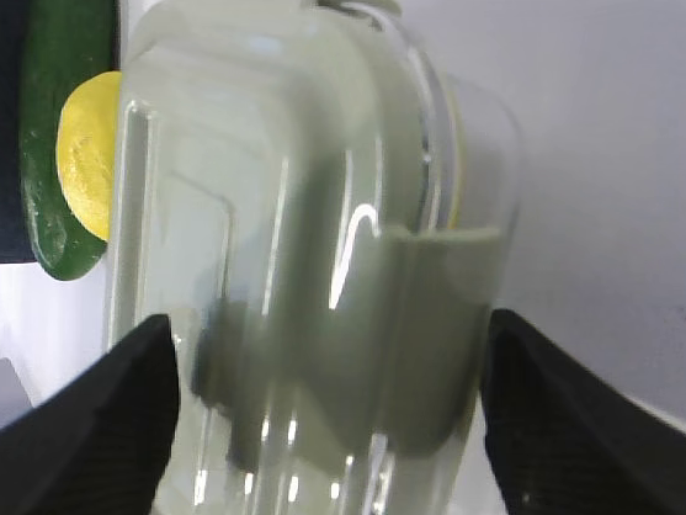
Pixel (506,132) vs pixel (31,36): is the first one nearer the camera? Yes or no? Yes
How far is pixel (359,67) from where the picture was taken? 8 cm or so.
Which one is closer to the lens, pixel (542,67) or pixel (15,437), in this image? Pixel (15,437) is nearer the lens.
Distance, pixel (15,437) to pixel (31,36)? Around 27 cm.
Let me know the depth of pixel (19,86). Around 31 cm.
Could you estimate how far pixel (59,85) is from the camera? About 28 cm.
